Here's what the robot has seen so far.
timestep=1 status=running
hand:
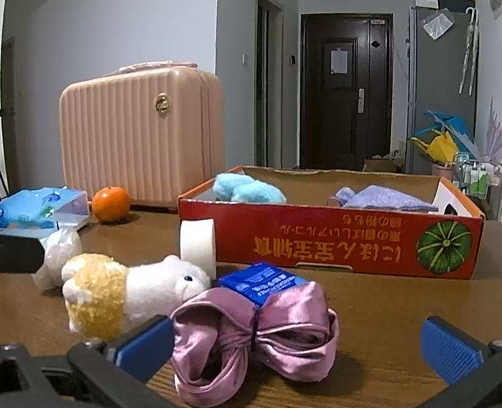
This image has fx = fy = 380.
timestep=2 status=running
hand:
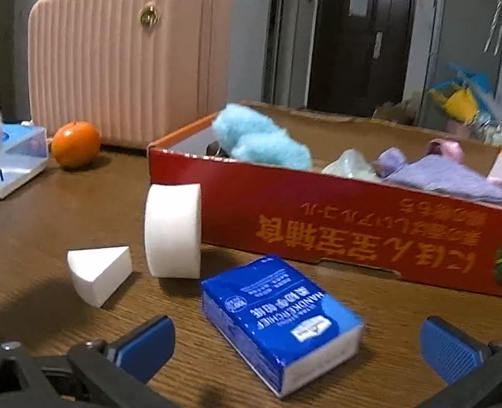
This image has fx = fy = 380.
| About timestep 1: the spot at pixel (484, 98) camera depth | 220.5cm |
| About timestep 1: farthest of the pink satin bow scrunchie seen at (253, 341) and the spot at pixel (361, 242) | The spot at pixel (361, 242) |
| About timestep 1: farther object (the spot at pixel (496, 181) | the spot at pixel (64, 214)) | The spot at pixel (496, 181) |
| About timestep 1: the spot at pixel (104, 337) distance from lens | 24.8cm |
